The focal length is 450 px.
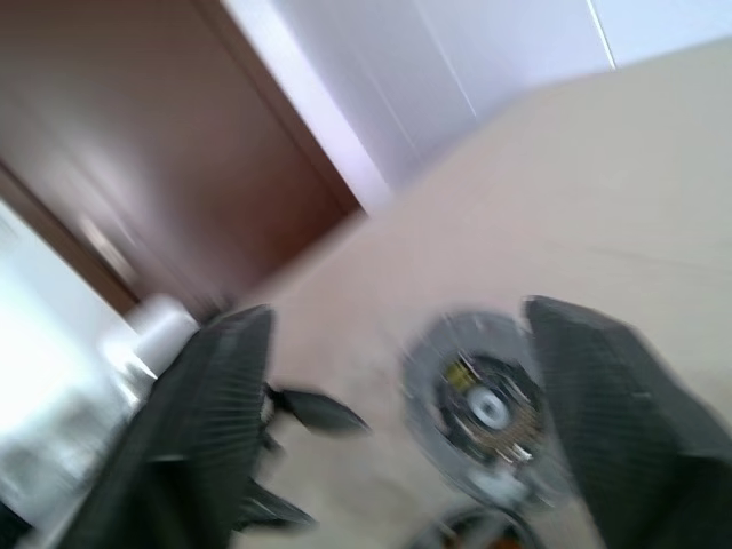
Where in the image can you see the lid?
(484, 403)

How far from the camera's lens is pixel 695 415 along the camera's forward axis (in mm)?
62

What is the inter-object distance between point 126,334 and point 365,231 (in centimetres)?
59.4

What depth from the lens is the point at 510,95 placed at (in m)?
0.790

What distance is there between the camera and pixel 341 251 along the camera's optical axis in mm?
795

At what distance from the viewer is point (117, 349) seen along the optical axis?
0.224 metres

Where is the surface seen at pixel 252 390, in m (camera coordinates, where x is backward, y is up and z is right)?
(-0.086, -0.022, -0.021)

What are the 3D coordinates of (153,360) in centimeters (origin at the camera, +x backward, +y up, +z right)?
(-22.5, -4.3, -10.3)

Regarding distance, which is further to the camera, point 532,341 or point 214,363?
point 532,341

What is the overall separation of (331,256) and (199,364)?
731mm

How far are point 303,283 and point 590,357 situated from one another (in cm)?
71.4

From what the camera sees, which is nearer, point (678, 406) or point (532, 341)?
point (678, 406)

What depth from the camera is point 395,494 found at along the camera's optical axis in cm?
26.2

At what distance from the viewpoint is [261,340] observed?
0.095 m

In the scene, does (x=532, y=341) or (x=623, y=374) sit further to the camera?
(x=532, y=341)

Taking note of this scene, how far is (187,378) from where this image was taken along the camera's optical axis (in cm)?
6.8

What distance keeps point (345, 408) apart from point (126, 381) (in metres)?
0.115

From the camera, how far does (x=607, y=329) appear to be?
0.075 meters
